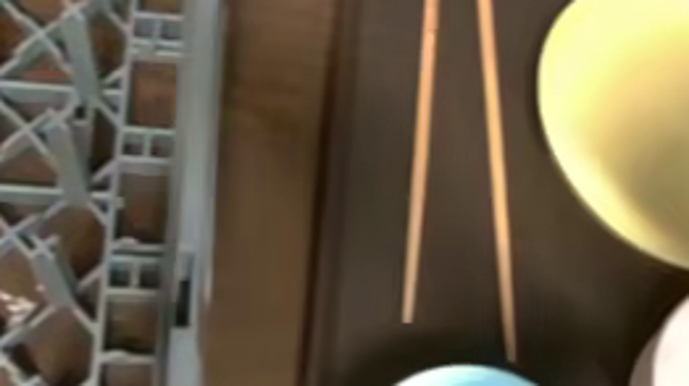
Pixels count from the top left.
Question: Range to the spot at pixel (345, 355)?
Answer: 0.414 m.

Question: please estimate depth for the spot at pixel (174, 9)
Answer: 0.461 m.

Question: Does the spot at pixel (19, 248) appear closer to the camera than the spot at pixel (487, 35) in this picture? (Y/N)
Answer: Y.

